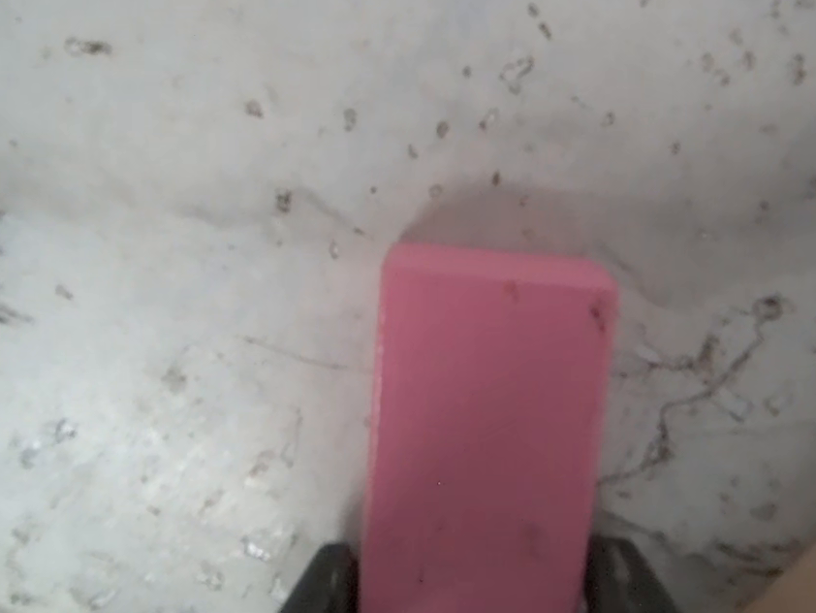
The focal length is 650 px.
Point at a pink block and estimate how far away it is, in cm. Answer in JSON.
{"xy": [496, 329], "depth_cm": 7.7}
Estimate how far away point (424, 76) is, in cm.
8.8
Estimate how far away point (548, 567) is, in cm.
8.2
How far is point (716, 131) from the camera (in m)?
0.09
